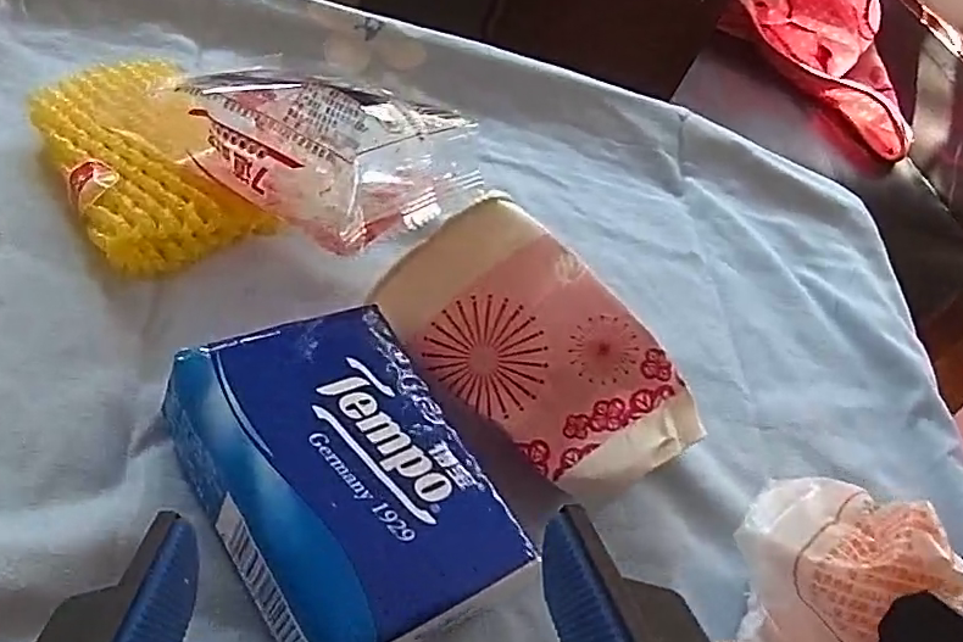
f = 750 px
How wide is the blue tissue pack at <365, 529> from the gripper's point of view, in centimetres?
5.5 cm
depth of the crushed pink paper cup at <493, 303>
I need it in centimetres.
18.7 cm
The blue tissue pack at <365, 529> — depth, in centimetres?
14.1 cm
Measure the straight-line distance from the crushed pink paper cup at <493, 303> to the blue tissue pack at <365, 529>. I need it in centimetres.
7.2 cm
